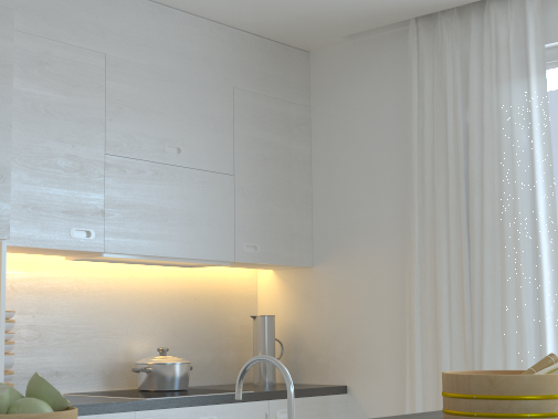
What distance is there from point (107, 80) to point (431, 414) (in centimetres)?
198

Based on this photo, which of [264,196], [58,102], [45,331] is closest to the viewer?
[58,102]

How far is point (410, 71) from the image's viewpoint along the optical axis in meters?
4.74

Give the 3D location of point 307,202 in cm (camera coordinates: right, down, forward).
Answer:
(15, -3, 512)

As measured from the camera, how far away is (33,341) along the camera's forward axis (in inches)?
165

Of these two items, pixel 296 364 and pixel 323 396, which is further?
pixel 296 364

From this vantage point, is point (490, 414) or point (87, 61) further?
point (87, 61)

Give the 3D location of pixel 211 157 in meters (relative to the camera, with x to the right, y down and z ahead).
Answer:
(-0.32, -0.24, 4.59)

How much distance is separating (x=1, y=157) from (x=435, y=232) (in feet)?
6.75

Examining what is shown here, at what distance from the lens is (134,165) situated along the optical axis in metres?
4.22

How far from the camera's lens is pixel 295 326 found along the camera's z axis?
5.15m

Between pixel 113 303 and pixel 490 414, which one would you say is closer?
pixel 490 414

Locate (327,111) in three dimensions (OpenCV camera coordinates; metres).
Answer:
(0.25, -0.51, 5.14)

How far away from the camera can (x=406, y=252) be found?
15.6 feet

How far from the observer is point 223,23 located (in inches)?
187

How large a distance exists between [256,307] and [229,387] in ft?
2.13

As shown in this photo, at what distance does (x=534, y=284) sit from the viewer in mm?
4272

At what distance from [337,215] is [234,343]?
873mm

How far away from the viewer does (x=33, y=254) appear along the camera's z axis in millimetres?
4236

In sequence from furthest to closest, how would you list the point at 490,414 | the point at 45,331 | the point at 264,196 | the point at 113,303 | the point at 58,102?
the point at 264,196 → the point at 113,303 → the point at 45,331 → the point at 58,102 → the point at 490,414

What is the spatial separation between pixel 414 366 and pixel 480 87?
131 centimetres

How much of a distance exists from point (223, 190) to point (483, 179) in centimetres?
120

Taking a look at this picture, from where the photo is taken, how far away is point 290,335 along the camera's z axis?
516cm
